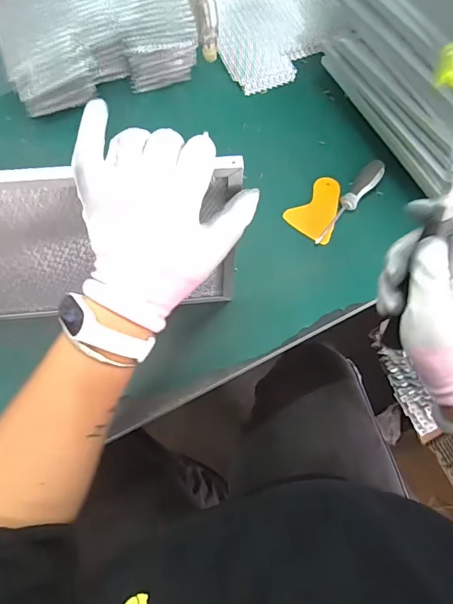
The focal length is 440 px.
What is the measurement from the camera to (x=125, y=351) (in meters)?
0.333

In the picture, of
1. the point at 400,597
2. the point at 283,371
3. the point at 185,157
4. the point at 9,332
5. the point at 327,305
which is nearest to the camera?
the point at 400,597

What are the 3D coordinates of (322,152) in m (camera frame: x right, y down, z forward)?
(0.140, -0.220, 0.640)

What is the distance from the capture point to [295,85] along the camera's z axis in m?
0.683

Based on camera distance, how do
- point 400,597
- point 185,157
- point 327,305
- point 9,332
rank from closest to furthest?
point 400,597 < point 185,157 < point 327,305 < point 9,332

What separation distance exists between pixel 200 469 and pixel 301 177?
625 mm

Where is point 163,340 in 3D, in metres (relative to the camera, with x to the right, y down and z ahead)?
(-0.080, 0.048, 0.558)

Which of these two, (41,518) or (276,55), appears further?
(276,55)

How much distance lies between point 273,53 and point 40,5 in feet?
1.136

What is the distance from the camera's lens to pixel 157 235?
1.058ft

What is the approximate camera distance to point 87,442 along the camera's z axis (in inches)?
13.56

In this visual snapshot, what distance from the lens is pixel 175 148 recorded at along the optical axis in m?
0.309

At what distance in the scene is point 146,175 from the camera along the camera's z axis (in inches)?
12.12

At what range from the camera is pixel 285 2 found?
0.735 m

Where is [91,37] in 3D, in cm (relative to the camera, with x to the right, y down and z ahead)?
(-17.2, -33.7, 55.3)

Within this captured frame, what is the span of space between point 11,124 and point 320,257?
0.486 meters

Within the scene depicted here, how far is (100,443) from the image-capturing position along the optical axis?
35.1 cm

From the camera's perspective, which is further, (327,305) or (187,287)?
(327,305)

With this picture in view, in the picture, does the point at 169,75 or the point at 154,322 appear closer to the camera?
the point at 154,322

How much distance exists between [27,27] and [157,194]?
0.447m

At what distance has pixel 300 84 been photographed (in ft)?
2.242

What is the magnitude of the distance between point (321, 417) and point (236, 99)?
0.504 m

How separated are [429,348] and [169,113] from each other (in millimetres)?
533
